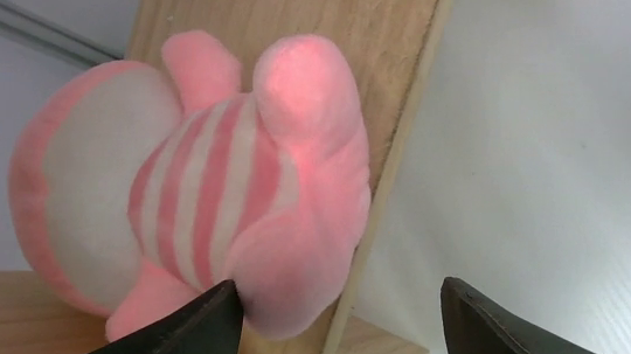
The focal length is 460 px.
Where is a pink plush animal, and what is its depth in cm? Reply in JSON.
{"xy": [153, 193], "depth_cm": 17.1}
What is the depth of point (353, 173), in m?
0.162
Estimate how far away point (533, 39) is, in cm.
37.9
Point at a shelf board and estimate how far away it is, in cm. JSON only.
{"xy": [16, 331], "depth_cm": 20.8}
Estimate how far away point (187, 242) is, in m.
0.160
